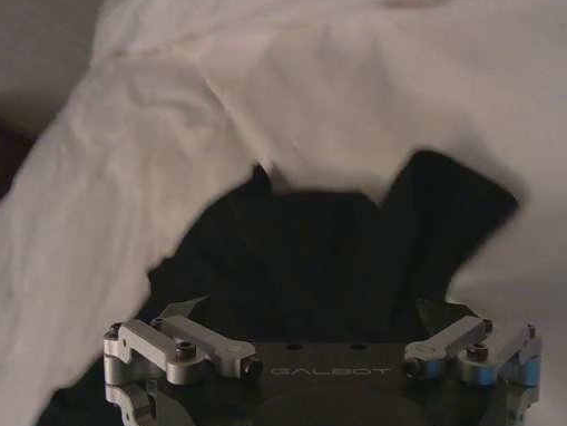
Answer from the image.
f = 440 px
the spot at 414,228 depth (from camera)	24 centimeters.
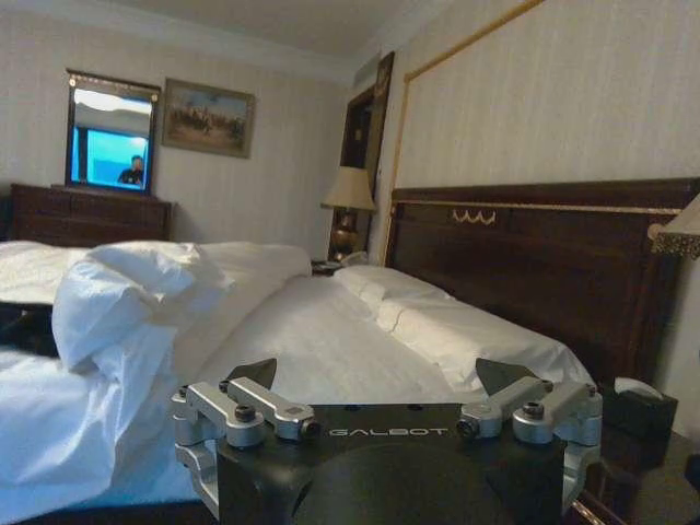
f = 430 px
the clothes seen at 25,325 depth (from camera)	96 centimeters.
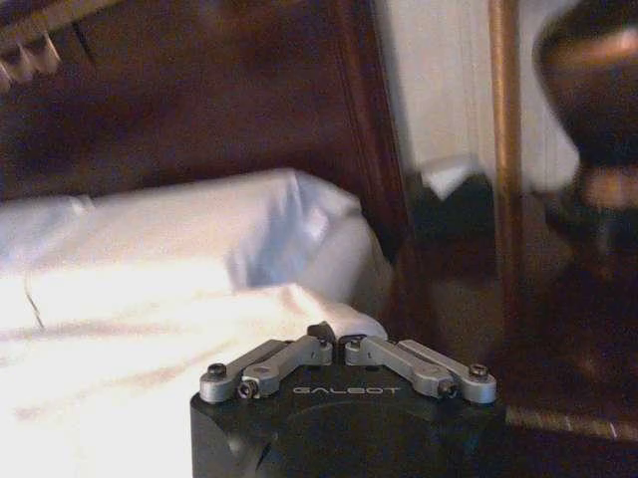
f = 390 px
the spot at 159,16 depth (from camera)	72 centimeters.
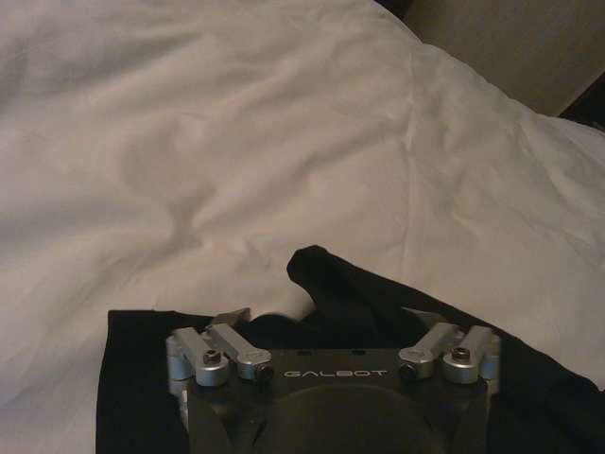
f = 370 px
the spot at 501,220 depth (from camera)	48 centimeters.
